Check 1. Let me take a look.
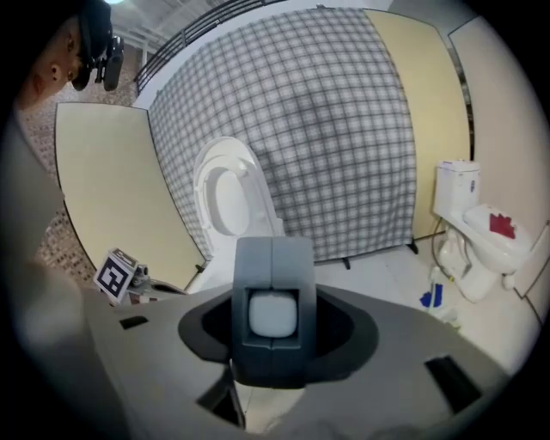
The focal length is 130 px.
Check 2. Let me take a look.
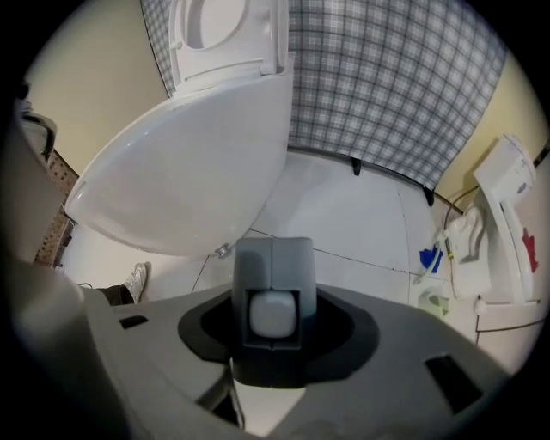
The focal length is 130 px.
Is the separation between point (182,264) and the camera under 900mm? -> yes
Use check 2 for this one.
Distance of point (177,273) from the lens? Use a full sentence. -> The range from the camera to point (177,273) is 379mm.
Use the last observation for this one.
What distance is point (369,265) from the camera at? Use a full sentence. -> Point (369,265) appears at a camera distance of 392mm.
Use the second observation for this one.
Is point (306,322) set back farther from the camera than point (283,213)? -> no
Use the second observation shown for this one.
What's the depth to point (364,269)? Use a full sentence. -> The camera depth at point (364,269) is 387mm.
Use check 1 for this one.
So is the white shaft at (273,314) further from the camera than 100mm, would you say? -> no
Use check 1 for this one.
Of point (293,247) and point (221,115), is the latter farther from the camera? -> yes
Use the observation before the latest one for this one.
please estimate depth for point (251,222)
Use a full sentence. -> Along the camera's viewing axis, point (251,222) is 539mm out.
